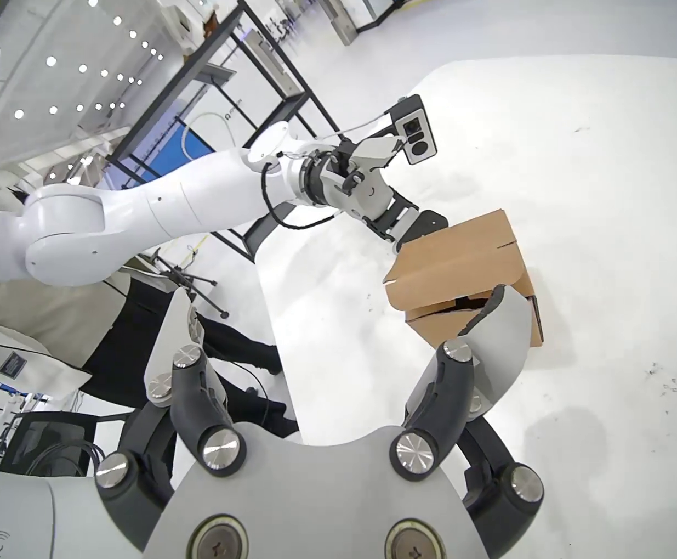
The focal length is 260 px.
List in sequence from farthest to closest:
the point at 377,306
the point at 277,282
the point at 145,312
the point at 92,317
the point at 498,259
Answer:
the point at 145,312 > the point at 92,317 > the point at 277,282 > the point at 377,306 > the point at 498,259

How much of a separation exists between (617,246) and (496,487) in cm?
24.5

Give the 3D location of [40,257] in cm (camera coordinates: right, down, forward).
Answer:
(-33.8, -2.4, 27.2)

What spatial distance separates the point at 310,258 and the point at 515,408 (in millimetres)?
358

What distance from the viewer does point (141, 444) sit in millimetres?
70

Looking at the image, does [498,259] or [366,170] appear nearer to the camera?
[498,259]

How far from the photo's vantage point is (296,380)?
1.145 ft

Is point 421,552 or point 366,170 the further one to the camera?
point 366,170

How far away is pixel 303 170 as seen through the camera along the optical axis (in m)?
0.297

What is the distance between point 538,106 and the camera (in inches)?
12.73

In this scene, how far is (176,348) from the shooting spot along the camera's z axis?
0.091 m

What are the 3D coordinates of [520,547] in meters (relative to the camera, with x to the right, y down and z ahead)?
(0.116, 0.171, 0.158)

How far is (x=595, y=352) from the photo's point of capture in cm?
18.5

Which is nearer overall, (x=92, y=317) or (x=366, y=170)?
(x=366, y=170)

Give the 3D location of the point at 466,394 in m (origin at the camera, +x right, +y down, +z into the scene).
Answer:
(0.032, 0.029, 0.067)

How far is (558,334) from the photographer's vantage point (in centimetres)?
20.5

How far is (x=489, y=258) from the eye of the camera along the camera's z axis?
0.162 m

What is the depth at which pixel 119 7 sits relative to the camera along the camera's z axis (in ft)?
9.695

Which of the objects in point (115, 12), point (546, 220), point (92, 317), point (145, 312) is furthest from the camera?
point (115, 12)

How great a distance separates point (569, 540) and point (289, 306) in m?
0.387

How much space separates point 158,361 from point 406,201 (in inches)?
10.13

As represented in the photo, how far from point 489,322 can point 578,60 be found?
0.475 meters

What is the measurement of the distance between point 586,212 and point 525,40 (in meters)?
2.019
